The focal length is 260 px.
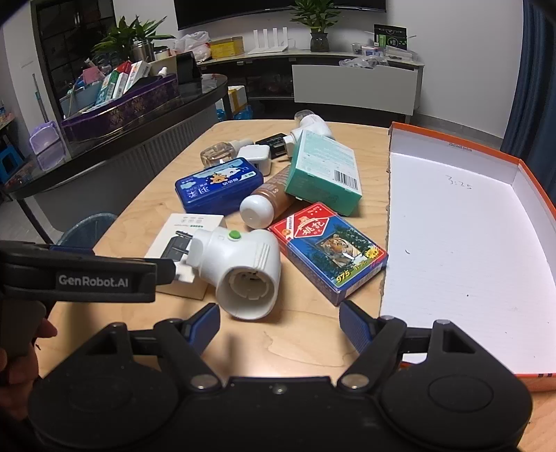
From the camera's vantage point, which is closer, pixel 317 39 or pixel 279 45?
pixel 317 39

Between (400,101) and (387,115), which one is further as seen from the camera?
(387,115)

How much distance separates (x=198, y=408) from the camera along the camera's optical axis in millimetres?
46

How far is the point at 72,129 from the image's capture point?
15.44 inches

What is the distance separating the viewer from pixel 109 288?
0.099 metres

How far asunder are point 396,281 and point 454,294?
5.6 cm

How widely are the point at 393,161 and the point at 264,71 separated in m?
1.290

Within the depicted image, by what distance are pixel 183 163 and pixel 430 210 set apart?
35.6 centimetres

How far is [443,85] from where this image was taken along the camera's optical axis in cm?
117.2

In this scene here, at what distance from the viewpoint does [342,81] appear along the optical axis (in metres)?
1.045

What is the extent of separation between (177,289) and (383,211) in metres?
0.216

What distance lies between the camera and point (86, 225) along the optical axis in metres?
0.490

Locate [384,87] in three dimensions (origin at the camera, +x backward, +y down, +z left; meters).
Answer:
(-0.993, -0.746, -0.498)

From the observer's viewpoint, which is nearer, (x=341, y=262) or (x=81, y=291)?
(x=81, y=291)

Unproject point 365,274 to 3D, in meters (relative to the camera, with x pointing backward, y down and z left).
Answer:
(-0.188, 0.023, -0.065)

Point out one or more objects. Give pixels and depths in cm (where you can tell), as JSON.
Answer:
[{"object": "white plug-in socket", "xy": [248, 273]}, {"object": "playing-card box", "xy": [330, 250], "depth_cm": 20.5}, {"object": "brown bottle", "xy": [265, 201], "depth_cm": 23.4}, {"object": "teal carton", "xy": [323, 173], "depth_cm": 23.8}, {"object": "blue tin", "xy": [218, 189], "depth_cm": 25.5}]

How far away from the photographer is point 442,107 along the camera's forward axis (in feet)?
4.230

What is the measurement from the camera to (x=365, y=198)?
0.279 meters
